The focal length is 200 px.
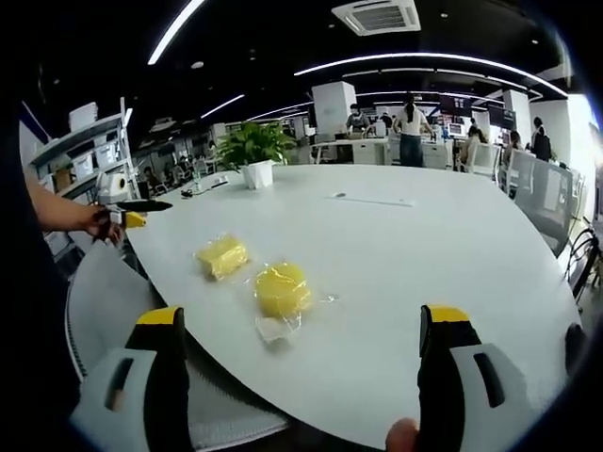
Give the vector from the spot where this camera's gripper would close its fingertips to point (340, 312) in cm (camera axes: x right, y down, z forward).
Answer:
(4.0, 6.5, 11.7)

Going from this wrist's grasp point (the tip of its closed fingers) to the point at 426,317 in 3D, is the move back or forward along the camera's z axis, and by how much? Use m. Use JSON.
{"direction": "back", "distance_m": 0.047}

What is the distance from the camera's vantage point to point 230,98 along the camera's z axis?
171.95 inches

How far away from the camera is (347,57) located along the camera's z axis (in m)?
2.795

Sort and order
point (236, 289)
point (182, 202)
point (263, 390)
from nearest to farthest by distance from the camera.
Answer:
point (263, 390) → point (236, 289) → point (182, 202)

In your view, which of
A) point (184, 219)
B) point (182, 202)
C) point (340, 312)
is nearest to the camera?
point (340, 312)

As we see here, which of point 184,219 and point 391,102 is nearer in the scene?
point 184,219

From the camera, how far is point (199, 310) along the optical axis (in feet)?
0.878

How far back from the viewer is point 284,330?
0.743 feet

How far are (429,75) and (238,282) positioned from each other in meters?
5.970

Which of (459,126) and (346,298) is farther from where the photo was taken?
(459,126)

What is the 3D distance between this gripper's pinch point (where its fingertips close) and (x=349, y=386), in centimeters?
11.7

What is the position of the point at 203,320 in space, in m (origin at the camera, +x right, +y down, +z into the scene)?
(-0.151, 0.148, 0.247)

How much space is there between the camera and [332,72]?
12.648 ft

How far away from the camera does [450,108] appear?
6.503 ft

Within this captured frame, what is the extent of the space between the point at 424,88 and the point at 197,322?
21.537 ft

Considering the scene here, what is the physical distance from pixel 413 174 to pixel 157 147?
6267 millimetres

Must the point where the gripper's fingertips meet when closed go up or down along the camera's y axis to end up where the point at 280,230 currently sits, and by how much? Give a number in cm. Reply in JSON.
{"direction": "up", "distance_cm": 3.7}

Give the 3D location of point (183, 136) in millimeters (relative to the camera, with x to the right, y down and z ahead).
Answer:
(-3626, -2649, 4819)

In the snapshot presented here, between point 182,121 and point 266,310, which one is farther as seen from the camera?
point 182,121

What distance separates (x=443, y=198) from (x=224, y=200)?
3.002 ft

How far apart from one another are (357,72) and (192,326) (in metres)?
5.601

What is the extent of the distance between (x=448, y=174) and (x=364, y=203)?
2.358 ft

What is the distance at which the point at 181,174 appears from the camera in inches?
194.46

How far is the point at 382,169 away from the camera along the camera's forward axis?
107.0cm

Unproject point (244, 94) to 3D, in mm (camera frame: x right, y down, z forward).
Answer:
(-1535, -3400, 4289)

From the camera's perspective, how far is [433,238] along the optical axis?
367 mm
